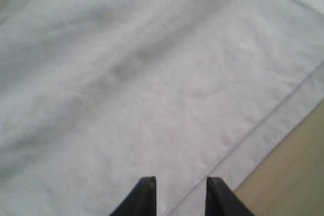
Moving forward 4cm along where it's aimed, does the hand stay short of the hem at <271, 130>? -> Yes.
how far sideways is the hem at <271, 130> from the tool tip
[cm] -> Right by 6cm.
